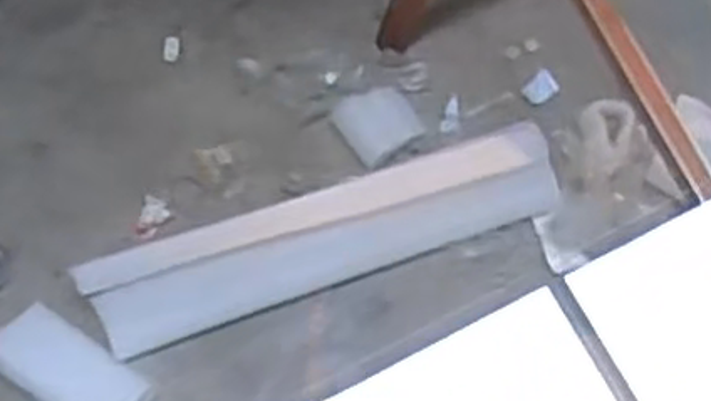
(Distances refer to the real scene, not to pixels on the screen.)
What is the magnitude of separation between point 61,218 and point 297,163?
0.309m

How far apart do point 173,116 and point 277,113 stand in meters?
0.135

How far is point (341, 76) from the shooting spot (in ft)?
4.751

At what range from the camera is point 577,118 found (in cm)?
141.4

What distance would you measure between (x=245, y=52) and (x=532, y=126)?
387 mm

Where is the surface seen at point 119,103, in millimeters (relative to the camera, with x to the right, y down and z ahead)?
(-308, -127, 1452)

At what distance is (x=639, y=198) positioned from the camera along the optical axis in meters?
1.376

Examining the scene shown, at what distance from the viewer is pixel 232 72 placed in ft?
4.768

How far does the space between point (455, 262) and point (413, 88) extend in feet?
0.792

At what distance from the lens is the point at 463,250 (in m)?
1.357

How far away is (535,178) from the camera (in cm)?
133.3

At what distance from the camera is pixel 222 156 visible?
1.414m

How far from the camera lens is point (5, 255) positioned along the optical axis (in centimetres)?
136.5

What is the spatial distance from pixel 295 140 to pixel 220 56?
15.5 centimetres

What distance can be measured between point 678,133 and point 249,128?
53.7 cm

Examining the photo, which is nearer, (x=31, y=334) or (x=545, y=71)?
(x=31, y=334)

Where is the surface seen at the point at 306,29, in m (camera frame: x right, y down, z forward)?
(-0.066, -0.226, 1.477)

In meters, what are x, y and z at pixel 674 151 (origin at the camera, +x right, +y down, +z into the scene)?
(0.336, -0.051, 1.185)

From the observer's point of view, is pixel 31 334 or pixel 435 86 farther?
pixel 435 86

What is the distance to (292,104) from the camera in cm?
143.9

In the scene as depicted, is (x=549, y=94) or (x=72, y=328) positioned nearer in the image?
(x=72, y=328)
